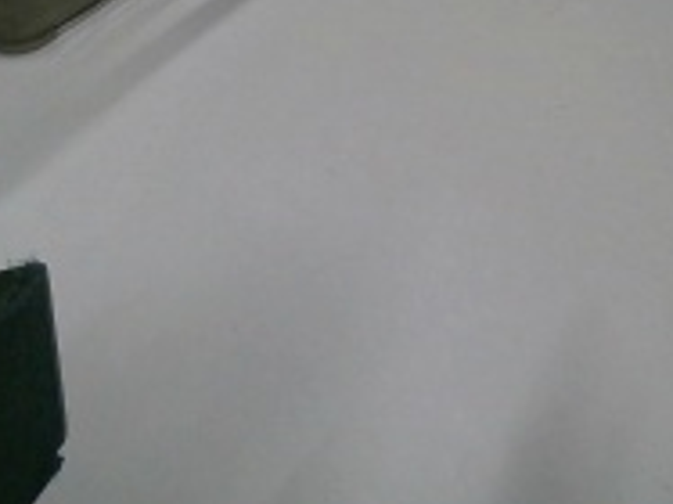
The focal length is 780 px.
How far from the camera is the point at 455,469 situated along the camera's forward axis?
0.488 feet

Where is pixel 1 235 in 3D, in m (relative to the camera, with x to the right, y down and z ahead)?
(-0.075, -0.004, 0.177)

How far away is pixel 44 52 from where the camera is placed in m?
0.218

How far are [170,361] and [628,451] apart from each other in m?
0.093

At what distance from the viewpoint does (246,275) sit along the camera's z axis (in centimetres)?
17.5

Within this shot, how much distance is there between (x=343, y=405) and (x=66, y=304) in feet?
0.205

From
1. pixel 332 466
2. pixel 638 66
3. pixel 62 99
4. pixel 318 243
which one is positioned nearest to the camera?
pixel 332 466

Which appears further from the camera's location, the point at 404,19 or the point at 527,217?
the point at 404,19

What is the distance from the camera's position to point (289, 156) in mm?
200

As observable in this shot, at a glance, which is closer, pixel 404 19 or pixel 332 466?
pixel 332 466

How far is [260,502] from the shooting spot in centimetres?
14.2

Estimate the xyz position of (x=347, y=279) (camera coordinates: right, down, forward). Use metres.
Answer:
(0.003, 0.006, 0.176)

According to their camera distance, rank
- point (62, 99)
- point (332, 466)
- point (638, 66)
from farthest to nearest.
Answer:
point (638, 66) > point (62, 99) > point (332, 466)

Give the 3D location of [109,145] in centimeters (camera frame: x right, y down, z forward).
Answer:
(-5.7, -2.7, 19.8)

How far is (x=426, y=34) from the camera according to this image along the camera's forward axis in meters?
0.238

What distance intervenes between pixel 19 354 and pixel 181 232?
0.107 meters

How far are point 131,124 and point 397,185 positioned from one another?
0.231 feet

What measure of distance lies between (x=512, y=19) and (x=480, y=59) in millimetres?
26

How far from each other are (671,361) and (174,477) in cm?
10.7

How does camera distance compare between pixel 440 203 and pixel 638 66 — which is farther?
pixel 638 66

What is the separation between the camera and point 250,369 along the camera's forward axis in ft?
0.525

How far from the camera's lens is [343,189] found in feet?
0.637

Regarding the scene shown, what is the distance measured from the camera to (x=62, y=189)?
0.615ft
